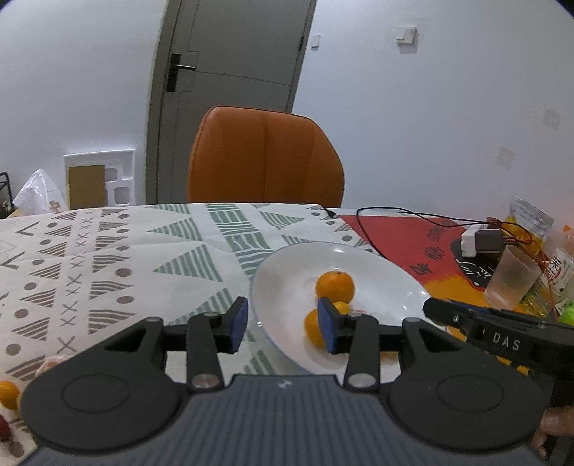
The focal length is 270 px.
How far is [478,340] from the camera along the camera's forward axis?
12.6 cm

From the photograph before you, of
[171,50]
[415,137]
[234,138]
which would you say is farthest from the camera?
[171,50]

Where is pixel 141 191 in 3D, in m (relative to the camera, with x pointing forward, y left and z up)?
(1.454, 0.877, 0.294)

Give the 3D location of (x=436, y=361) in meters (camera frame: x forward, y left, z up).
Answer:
(0.061, -0.043, -0.034)

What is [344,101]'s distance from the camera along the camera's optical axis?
116.4cm

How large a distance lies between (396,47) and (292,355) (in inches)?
46.06

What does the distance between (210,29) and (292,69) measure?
585 millimetres

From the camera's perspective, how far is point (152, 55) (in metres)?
1.071

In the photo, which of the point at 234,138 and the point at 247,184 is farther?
the point at 247,184

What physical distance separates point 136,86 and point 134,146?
357mm

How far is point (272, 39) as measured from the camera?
1.288 meters

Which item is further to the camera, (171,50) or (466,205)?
(171,50)

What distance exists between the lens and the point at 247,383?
58 millimetres

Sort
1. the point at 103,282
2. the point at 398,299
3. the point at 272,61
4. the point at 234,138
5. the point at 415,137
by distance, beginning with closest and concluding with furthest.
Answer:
the point at 103,282 → the point at 398,299 → the point at 234,138 → the point at 415,137 → the point at 272,61

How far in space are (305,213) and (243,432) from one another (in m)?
0.461

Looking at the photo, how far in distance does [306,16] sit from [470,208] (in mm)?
1520

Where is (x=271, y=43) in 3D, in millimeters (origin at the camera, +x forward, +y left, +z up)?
(1302, 78, 1195)

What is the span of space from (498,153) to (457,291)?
0.510m

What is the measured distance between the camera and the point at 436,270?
0.424m

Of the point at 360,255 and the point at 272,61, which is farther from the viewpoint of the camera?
the point at 272,61

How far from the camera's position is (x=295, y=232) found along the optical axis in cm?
41.5

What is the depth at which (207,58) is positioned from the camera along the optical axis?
1.214 m

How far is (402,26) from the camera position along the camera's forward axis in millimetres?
751
